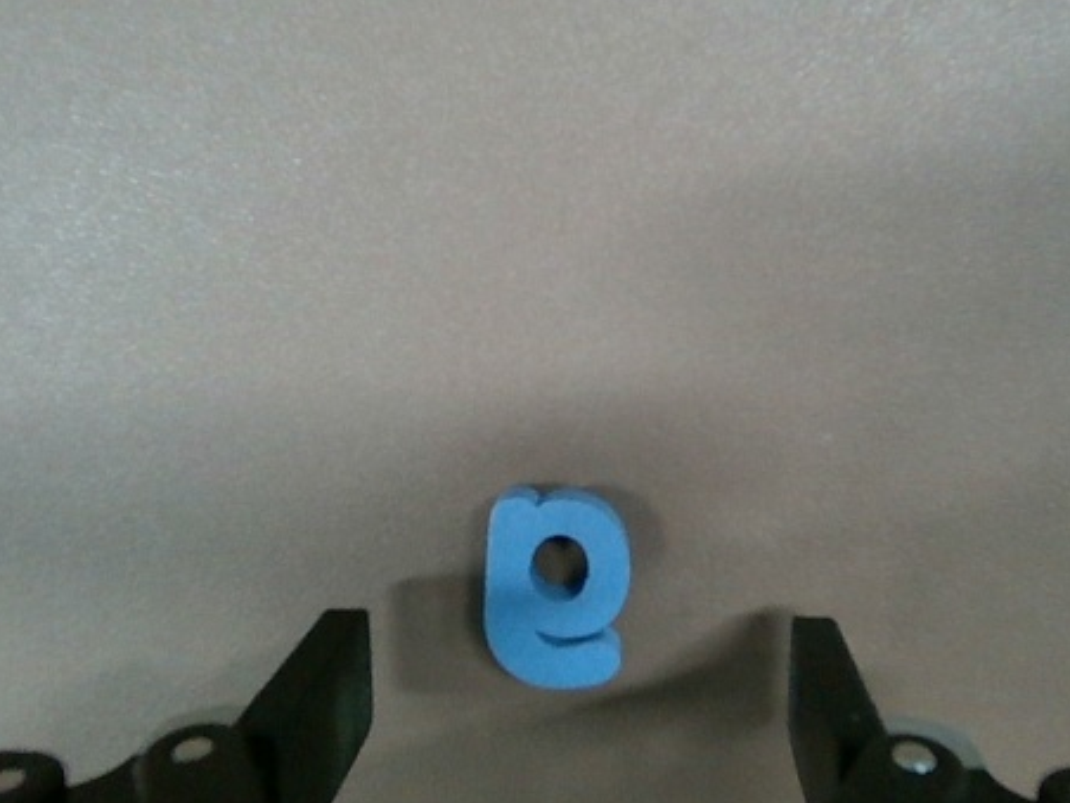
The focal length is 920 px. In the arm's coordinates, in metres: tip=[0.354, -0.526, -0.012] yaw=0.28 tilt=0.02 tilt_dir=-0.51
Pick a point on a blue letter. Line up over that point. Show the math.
Blue letter: pixel (548, 628)
Where the gripper would land: (579, 677)
Offset right in the image ≈ -0.004 m
Offset up in the image ≈ 0.015 m
Image right, in the arm's axes = (cos(yaw), sin(yaw)) = (cos(0.28), sin(0.28)) = (0.961, 0.276)
Image up, in the arm's axes = (-sin(yaw), cos(yaw)) = (-0.276, 0.961)
Move = offset right × image right + offset up × image up = -0.004 × (0.961, 0.276) + 0.015 × (-0.276, 0.961) = (-0.008, 0.013) m
Goal = tip + move = (0.354, -0.526) + (-0.008, 0.013) = (0.346, -0.513) m
Length of the move = √((-0.008)² + 0.013²) = 0.015 m
Lined up already (within 0.02 m)? 0.015 < 0.02, so yes
